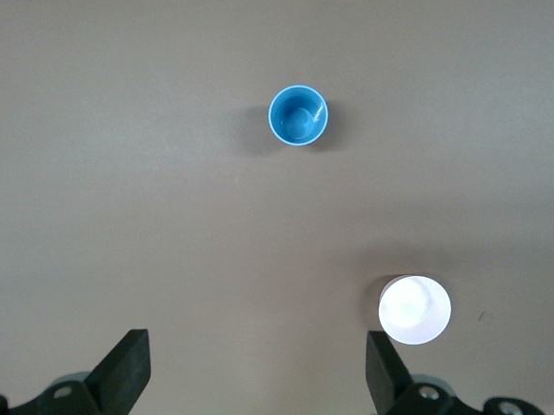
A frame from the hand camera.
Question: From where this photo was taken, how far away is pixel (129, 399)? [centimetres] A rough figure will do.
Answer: 13

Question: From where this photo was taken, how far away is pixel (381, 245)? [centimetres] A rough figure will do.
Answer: 64

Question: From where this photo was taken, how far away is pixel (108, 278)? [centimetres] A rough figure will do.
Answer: 67

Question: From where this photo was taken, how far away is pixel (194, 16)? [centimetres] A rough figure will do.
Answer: 61

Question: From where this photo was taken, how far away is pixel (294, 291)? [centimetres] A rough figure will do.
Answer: 65

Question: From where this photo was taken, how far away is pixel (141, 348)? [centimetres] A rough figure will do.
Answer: 15

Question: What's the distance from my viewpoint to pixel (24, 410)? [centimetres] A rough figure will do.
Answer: 11

